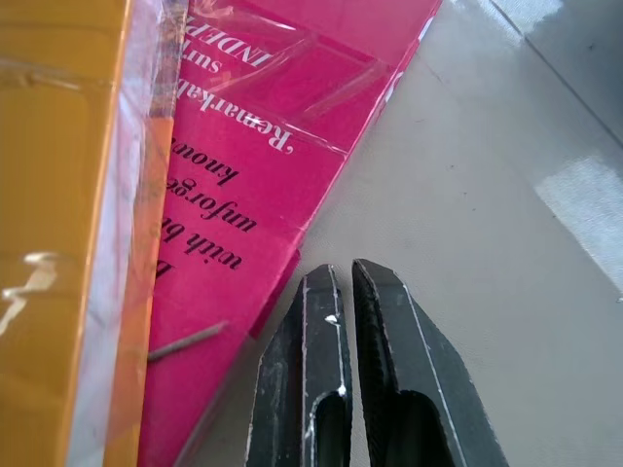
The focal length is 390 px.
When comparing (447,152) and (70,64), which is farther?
(447,152)

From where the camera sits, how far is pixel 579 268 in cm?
11.5

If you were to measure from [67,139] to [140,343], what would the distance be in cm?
4.4

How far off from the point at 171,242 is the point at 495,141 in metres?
0.111

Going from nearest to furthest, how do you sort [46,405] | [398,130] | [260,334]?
[46,405] → [260,334] → [398,130]

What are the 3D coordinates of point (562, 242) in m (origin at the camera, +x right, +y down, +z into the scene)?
(0.081, 0.003, 0.117)

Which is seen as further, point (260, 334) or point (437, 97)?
point (437, 97)

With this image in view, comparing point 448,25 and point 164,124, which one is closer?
point 164,124

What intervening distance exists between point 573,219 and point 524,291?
0.106 feet

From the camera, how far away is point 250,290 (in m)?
0.094

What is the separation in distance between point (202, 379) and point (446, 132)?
4.26 inches

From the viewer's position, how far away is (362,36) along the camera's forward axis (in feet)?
0.418

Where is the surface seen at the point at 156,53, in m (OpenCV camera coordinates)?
(-0.042, -0.051, 0.106)

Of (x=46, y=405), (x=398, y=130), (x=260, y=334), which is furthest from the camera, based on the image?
(x=398, y=130)

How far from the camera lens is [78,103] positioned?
0.250 feet

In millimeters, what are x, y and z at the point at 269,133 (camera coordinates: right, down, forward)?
(-10, -29, 111)

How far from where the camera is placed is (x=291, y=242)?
0.099 metres

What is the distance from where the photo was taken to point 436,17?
141mm

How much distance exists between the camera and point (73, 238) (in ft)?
0.221

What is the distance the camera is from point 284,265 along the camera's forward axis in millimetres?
97

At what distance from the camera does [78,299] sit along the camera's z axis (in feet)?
0.212

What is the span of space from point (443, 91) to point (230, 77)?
0.075 metres

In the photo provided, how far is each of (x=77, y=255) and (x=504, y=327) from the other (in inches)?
4.24
